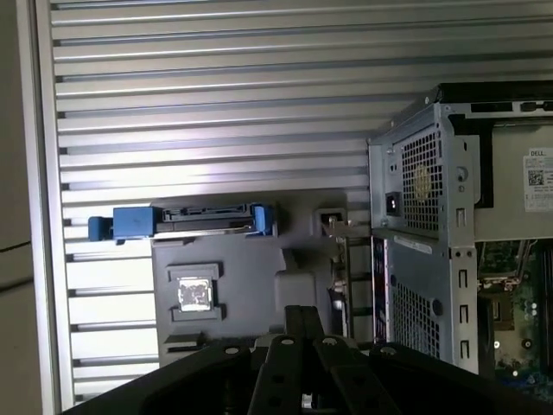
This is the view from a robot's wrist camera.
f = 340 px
Estimate how far pixel (105,110) lies from pixel (408,246) in the physical scene. Answer in m. Just the number.
0.34
Please tell me the depth of pixel (139,382) as seen from the camera. Answer in m. Just the number.
0.09
Compare the depth of pixel (282,137) and pixel (18,174). Which is farther?
pixel (18,174)
